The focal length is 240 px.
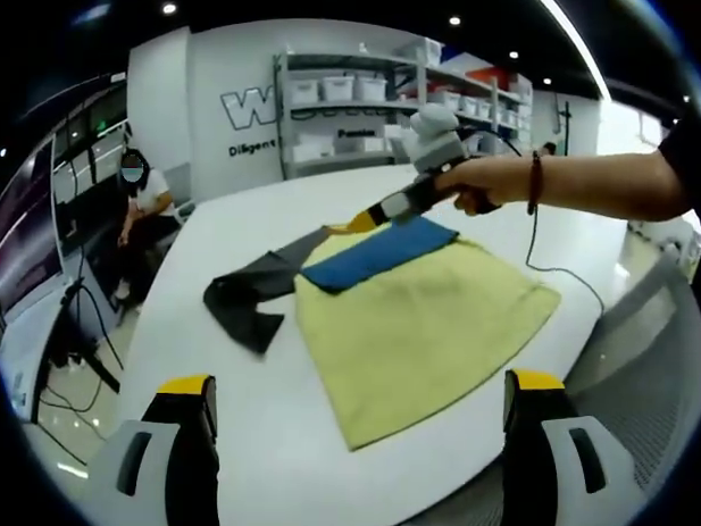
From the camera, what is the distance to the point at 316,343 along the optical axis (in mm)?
264

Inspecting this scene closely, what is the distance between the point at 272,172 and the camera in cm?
249.5

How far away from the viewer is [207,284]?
0.381 m

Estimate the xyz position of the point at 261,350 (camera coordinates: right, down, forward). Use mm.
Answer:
(-102, 100, 251)

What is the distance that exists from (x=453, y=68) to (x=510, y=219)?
4042mm

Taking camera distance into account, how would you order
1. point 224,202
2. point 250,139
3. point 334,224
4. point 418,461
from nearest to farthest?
point 418,461 < point 334,224 < point 224,202 < point 250,139

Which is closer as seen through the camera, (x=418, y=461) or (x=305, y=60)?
(x=418, y=461)

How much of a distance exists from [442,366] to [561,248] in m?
0.460

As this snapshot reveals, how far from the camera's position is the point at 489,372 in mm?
203

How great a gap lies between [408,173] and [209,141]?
2209mm

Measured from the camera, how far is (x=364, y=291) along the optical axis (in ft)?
1.109

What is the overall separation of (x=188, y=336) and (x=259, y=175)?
2552 millimetres

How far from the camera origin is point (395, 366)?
0.229 meters

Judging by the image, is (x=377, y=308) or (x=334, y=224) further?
(x=334, y=224)

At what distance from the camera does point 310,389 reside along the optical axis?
0.700 ft

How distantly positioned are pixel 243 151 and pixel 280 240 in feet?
7.653

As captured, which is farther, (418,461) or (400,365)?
(400,365)

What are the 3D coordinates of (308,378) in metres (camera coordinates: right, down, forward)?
(-0.044, 0.118, 0.224)

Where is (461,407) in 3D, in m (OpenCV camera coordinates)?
(0.102, 0.134, 0.177)

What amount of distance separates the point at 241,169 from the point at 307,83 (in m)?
1.165

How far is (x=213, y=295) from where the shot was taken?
1.089ft

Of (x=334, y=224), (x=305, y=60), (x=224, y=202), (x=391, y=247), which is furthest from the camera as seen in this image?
(x=305, y=60)

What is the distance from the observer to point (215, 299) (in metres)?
0.326
